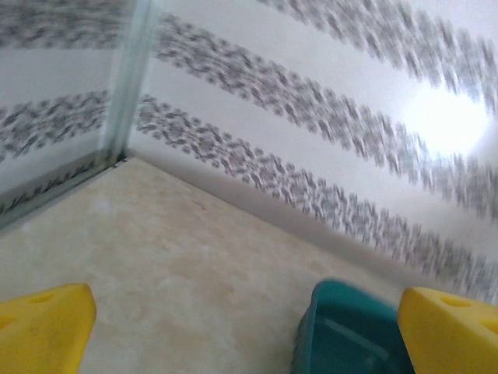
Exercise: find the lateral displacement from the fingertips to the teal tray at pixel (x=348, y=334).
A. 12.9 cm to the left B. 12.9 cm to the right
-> B. 12.9 cm to the right
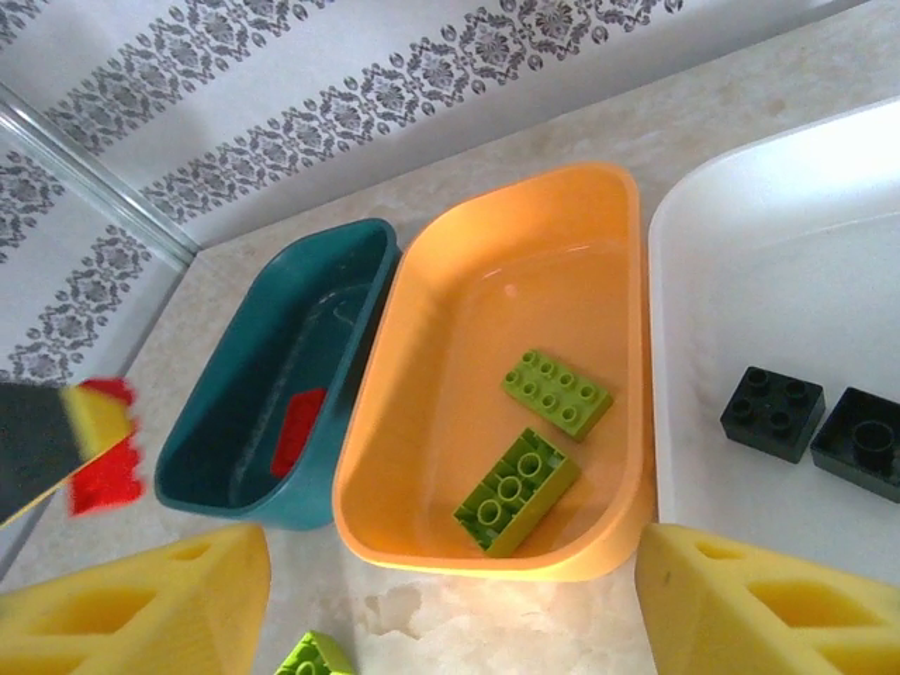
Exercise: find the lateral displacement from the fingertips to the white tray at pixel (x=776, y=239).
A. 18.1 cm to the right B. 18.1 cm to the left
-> A. 18.1 cm to the right
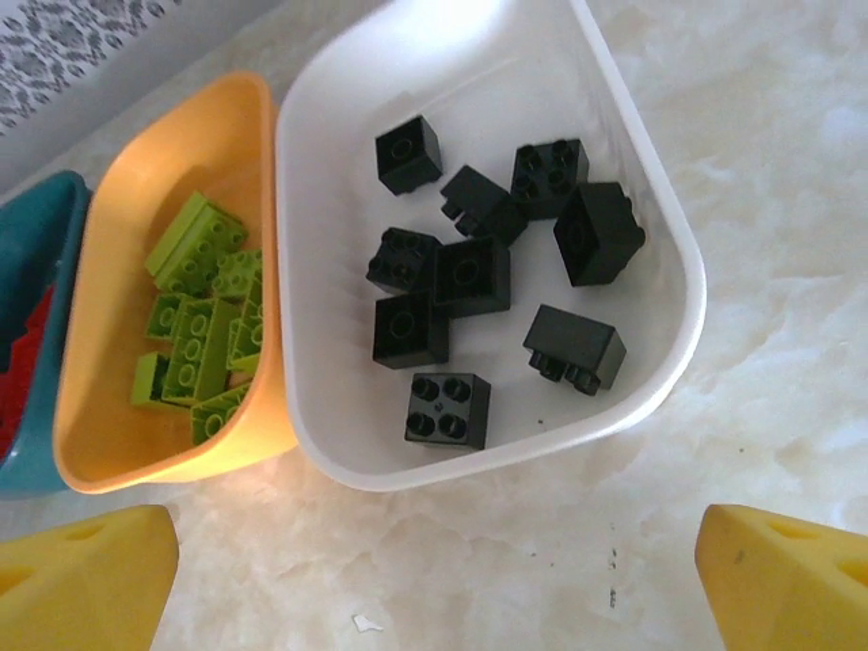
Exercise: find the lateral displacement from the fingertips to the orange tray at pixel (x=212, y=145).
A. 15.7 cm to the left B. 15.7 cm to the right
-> A. 15.7 cm to the left
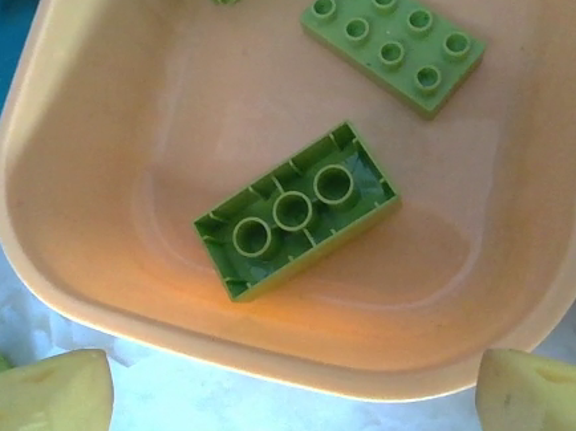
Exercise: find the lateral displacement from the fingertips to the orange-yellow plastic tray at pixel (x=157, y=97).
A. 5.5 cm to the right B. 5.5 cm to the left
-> B. 5.5 cm to the left
